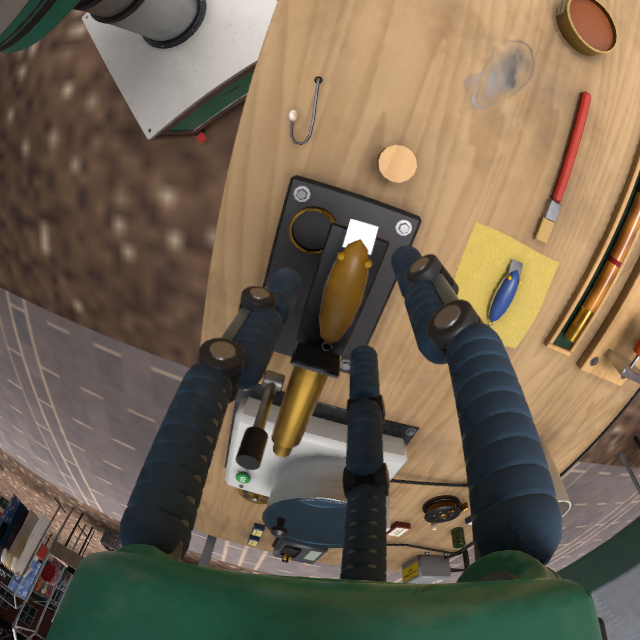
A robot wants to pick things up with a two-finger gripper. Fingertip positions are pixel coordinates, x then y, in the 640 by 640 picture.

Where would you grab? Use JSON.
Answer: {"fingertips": [[488, 283], [516, 296]]}

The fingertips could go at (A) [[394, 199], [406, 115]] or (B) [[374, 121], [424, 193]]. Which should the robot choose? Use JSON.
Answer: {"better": "B", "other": "blocked"}

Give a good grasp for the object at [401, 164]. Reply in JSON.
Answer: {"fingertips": [[349, 150], [436, 165]]}

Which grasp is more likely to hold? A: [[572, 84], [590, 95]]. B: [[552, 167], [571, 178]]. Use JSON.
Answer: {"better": "B", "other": "off_balance"}

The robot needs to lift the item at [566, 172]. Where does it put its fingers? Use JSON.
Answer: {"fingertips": [[553, 158], [575, 171]]}

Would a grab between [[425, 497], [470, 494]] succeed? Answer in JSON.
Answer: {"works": false, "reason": "slips"}

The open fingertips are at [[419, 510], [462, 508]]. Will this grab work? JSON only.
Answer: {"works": true}

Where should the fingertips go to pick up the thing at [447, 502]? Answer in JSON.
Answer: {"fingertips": [[418, 514], [464, 505]]}

